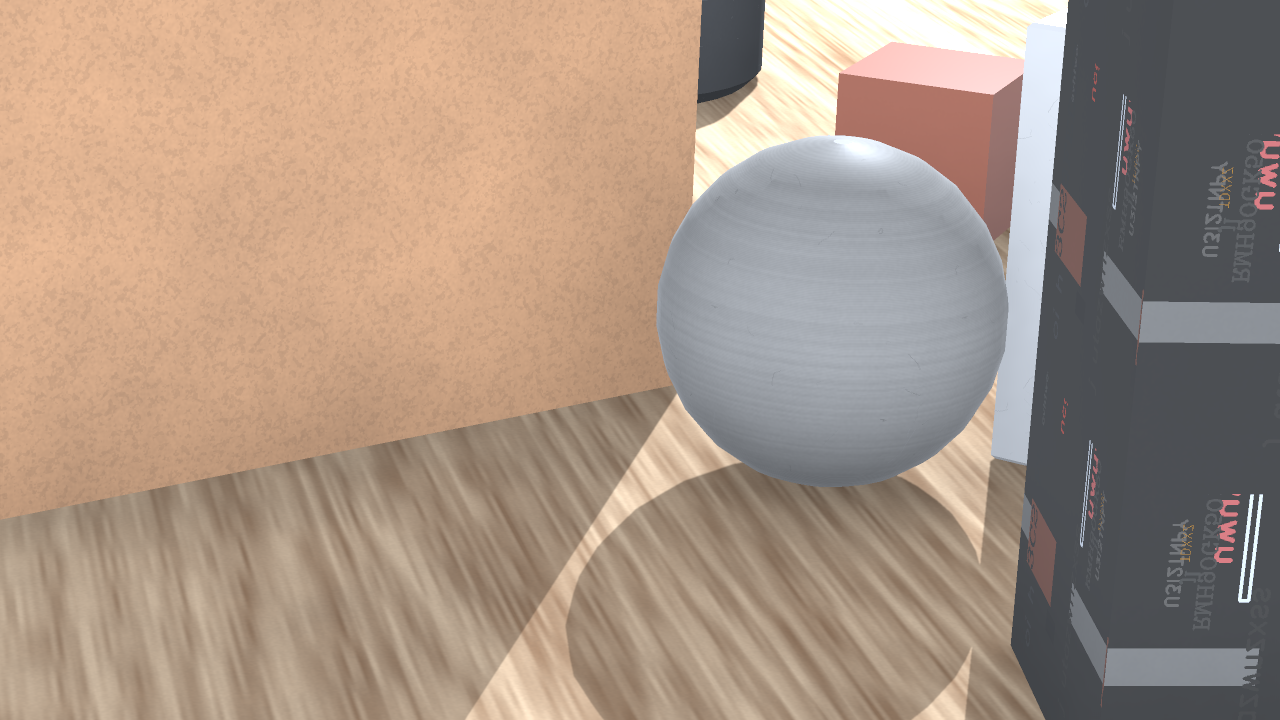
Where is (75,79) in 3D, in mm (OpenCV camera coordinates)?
(-99, -49, 512)

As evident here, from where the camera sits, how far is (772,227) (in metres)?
0.528

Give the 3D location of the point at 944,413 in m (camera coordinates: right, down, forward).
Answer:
(0.056, 0.010, 0.535)

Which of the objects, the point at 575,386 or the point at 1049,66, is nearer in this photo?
the point at 1049,66

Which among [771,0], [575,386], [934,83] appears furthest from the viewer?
[771,0]

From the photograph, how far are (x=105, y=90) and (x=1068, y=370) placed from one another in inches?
7.07

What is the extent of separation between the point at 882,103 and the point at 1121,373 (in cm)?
29.4

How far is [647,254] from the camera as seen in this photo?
1.958ft

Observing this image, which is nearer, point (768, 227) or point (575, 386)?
point (768, 227)

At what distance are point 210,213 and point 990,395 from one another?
174 mm

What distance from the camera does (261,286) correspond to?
0.546 m

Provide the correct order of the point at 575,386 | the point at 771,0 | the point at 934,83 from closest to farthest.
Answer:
the point at 575,386, the point at 934,83, the point at 771,0

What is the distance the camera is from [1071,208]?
1.486 ft

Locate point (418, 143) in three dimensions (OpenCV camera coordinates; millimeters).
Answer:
(-42, -41, 557)

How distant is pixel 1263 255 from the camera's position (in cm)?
40.9

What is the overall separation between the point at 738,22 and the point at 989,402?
0.828ft

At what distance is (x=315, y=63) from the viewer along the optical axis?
0.539 meters

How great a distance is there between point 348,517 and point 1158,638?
6.69 inches

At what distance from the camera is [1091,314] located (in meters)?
0.439

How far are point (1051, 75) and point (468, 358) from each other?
5.00 inches

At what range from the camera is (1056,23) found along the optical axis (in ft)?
1.800

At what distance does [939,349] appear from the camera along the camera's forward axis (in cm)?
52.7
